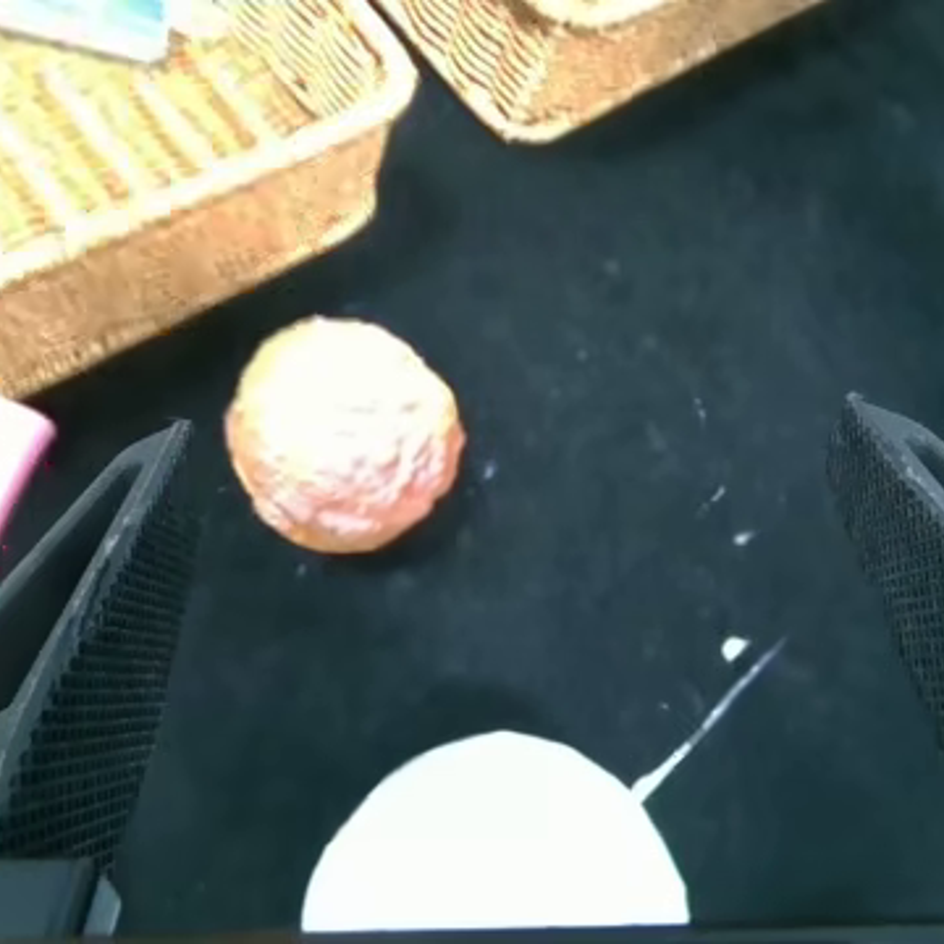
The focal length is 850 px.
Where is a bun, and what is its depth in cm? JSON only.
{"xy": [347, 433], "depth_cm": 24.7}
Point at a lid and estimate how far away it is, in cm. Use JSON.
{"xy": [491, 840], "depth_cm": 22.6}
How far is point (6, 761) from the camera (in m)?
0.07
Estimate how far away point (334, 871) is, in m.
0.21
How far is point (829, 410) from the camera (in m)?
0.37
